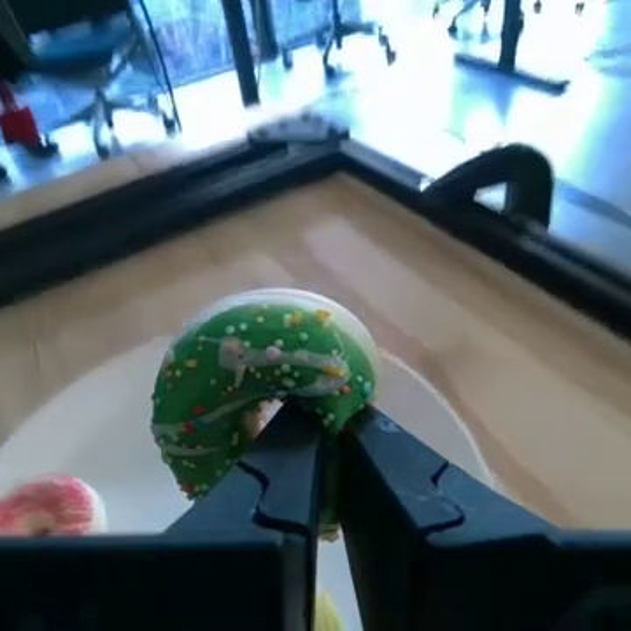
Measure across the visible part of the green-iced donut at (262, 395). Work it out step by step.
Actual size ~ 4.2 cm
Edge pixels: (151, 428), (364, 324)
Size in pixels = sqrt((364 - 151)**2 + (428 - 324)**2) = 237 px
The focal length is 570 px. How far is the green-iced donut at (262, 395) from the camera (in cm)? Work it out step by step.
Depth = focal length * actual size / size in pixels = 570 * 4.2 / 237 = 10.1 cm
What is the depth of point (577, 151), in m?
2.010
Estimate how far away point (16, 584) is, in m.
0.036
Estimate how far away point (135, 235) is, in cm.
38.9
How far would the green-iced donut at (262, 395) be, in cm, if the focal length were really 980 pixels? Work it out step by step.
Depth = focal length * actual size / size in pixels = 980 * 4.2 / 237 = 17.4 cm
